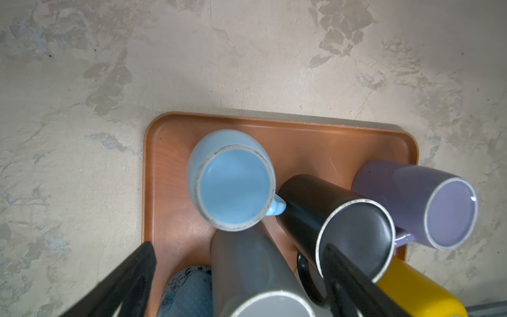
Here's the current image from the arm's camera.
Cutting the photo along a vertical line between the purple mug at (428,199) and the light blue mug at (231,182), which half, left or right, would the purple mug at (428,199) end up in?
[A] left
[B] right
B
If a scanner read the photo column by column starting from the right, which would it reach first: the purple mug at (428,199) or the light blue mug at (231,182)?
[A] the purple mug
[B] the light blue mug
A
